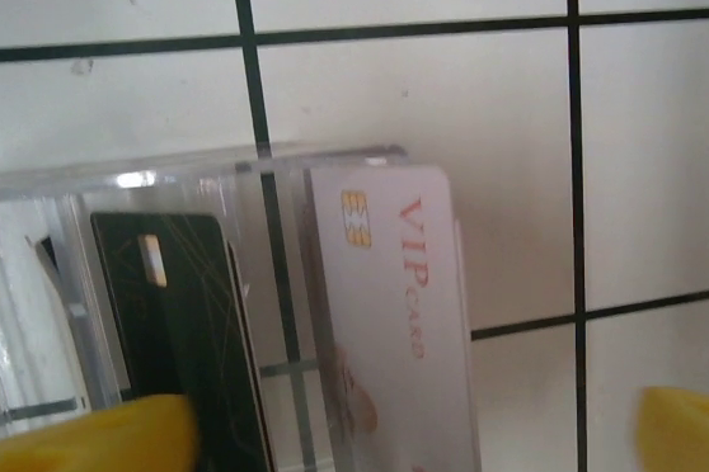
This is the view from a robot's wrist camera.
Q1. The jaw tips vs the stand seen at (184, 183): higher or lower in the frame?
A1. In the frame, the jaw tips appear lower than the stand seen at (184, 183).

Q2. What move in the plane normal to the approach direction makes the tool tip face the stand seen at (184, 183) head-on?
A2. That's 64 millimetres to the left and 21 millimetres up.

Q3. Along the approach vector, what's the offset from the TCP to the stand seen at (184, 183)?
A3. It's 66 millimetres.

